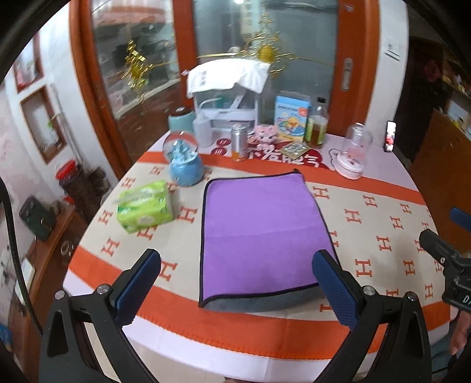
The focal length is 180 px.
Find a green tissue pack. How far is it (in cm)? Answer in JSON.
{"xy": [144, 206], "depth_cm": 37.6}
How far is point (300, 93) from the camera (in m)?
0.663
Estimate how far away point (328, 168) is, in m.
0.541
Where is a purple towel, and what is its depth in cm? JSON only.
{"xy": [264, 229], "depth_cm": 39.3}
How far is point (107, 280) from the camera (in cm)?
30.7
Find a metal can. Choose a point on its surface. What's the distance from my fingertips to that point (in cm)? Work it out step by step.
Where the fingertips would meet: pixel (234, 246), depth ≈ 13.1 cm
Metal can: pixel (239, 146), depth ≈ 53.6 cm
Forward = object depth - fingertip depth = 53.6 - 13.1 = 40.5 cm
Right of the fingertips ≈ 1.6 cm
Down from the fingertips ≈ -19.5 cm
Straight-line distance = sqrt(forward^2 + right^2 + down^2) = sqrt(40.5^2 + 1.6^2 + (-19.5)^2) = 45.0 cm
